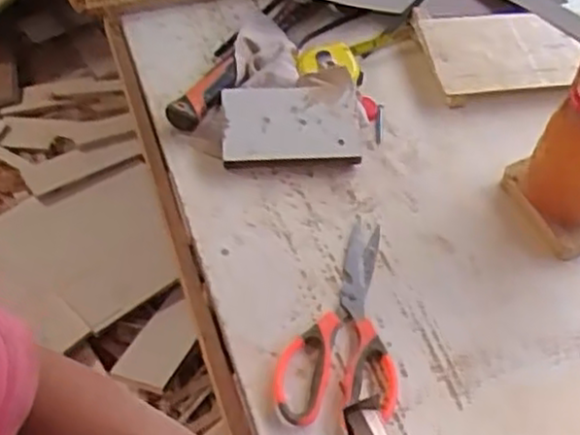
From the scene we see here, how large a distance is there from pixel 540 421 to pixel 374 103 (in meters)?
0.36

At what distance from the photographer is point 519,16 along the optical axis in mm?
847

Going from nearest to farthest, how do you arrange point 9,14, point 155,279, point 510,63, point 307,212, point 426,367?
point 426,367 → point 307,212 → point 510,63 → point 155,279 → point 9,14

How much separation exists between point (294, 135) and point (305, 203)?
0.229ft

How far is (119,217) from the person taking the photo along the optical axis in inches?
59.64

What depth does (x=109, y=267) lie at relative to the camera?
1517 millimetres

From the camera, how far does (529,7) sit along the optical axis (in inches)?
34.16

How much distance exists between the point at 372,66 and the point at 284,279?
0.29m

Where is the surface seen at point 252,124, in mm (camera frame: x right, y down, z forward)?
(-37, -90, 717)

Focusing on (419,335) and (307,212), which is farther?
(307,212)

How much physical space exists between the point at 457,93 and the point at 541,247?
0.20 meters

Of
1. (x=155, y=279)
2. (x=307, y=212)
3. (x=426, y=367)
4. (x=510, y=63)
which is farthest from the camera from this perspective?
(x=155, y=279)

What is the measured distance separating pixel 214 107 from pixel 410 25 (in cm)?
24.9

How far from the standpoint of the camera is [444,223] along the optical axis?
687mm

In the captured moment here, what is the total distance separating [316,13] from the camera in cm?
85.0

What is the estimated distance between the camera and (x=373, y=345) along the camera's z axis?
60.3cm

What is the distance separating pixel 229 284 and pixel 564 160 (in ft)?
1.01

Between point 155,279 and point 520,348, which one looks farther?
point 155,279

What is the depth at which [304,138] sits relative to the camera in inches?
28.32

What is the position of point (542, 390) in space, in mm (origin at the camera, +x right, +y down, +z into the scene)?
(206, 142, 593)

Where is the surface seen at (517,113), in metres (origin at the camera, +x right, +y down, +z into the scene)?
(0.241, -0.111, 0.772)

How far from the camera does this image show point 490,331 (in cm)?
61.8

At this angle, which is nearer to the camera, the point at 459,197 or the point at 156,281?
the point at 459,197
